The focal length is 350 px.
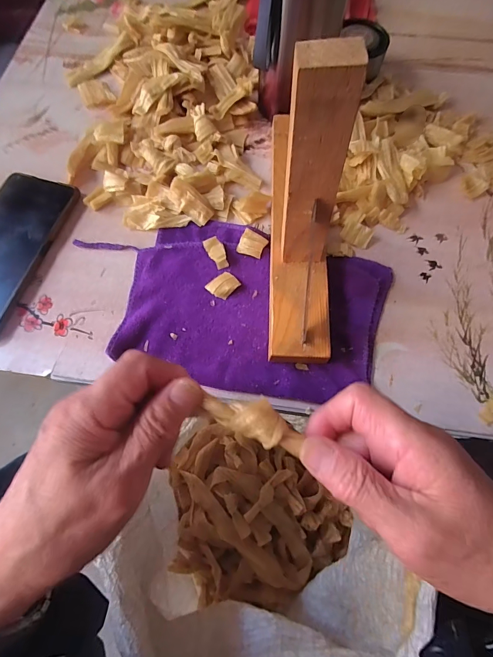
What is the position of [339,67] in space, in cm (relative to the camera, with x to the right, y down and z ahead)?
(4.1, -11.5, 15.5)

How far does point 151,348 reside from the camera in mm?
287

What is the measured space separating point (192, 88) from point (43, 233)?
0.728 ft

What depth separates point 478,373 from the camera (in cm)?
28.7

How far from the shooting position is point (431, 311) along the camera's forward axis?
0.306 metres

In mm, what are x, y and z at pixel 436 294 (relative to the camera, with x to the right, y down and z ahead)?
(168, -30, 313)

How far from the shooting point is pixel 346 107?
0.171m

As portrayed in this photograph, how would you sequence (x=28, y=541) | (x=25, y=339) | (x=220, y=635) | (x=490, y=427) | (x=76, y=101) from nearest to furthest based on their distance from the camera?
(x=28, y=541) → (x=490, y=427) → (x=25, y=339) → (x=220, y=635) → (x=76, y=101)

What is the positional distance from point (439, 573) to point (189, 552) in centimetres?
41.5

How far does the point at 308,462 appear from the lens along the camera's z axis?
0.592ft

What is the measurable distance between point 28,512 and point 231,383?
0.151 metres

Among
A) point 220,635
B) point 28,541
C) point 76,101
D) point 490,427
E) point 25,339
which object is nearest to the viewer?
point 28,541

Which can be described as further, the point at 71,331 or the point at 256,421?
the point at 71,331

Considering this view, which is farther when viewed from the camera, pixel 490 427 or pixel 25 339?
pixel 25 339

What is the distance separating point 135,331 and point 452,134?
374mm

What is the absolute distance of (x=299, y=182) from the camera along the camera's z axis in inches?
8.51

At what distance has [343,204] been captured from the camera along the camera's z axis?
1.114 feet

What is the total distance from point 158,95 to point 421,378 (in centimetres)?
38.0

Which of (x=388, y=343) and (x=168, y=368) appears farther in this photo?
(x=388, y=343)

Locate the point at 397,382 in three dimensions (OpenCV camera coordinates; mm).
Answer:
(121, 44, 284)

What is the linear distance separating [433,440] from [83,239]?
0.325 meters

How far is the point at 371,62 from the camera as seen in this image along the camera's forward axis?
39.2 centimetres

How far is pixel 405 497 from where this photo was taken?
166 millimetres
